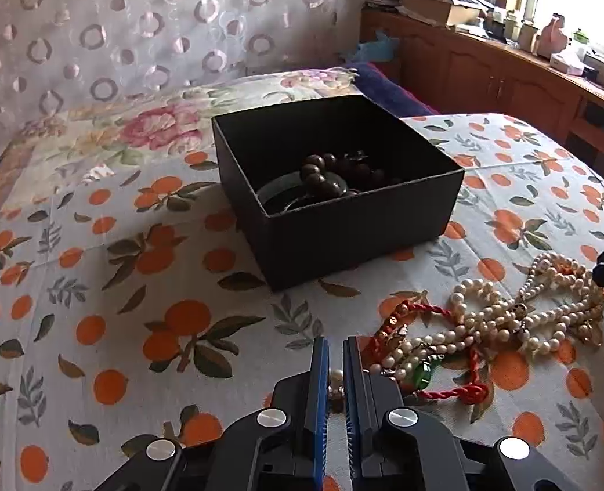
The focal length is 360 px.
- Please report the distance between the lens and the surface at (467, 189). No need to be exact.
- about 28 cm
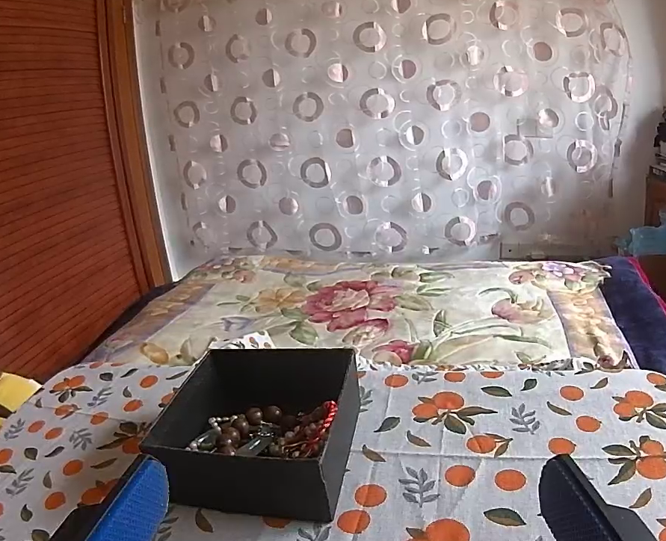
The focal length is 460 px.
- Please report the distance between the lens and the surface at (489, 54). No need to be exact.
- about 181 cm
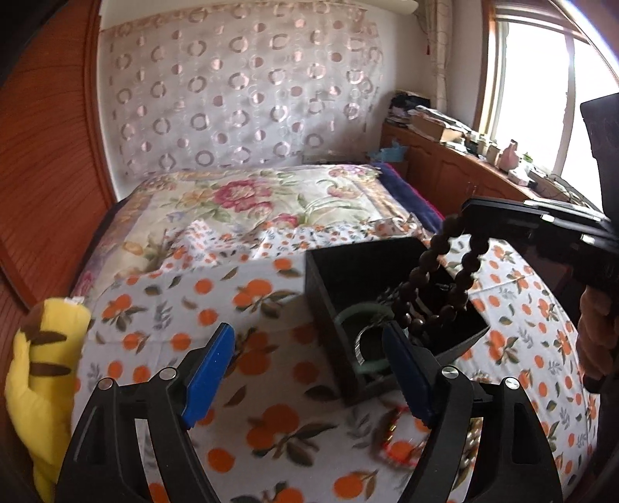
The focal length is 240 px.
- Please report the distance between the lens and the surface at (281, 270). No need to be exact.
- about 27 cm
